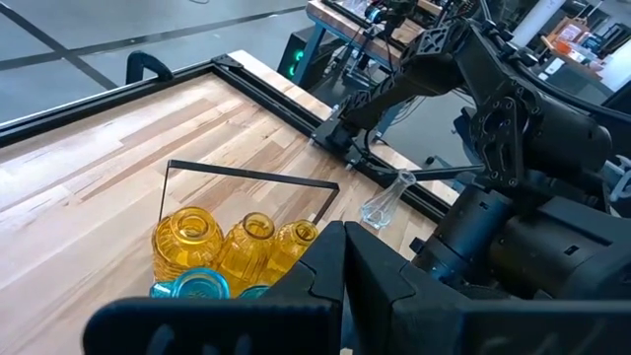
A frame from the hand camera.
> Could you check if the surface at (417, 26) is closer to the camera than 10 ft? Reply YES or NO.
YES
> Could you check if the surface at (404, 141) is closer to the camera than 4.3 ft? Reply YES or NO.
NO
> Could you check if the surface at (576, 163) is closer to the camera than 0.9 ft? Reply YES or NO.
YES
